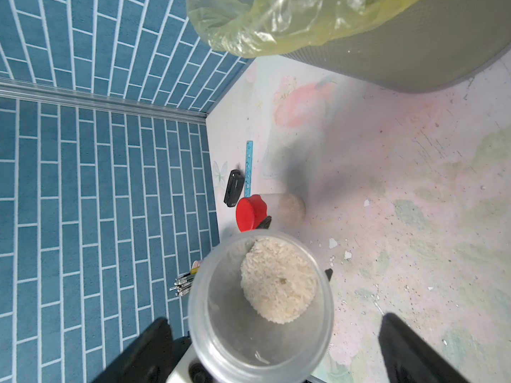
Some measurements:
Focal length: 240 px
sideways alignment to the red cap: Left: 36 mm
forward distance from the gripper tips along the tool axis to the red cap: 300 mm
